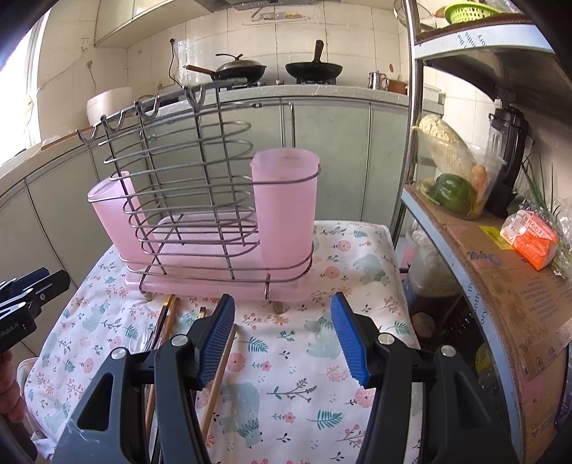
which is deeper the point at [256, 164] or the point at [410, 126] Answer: the point at [410, 126]
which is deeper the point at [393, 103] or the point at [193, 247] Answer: the point at [393, 103]
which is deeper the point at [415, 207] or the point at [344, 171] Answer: the point at [344, 171]
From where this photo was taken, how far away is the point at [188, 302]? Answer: 26.3 centimetres
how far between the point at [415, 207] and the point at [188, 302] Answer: 50.3 centimetres
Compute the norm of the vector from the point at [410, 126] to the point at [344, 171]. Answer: 55.3 centimetres
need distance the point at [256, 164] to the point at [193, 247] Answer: 17.8 centimetres
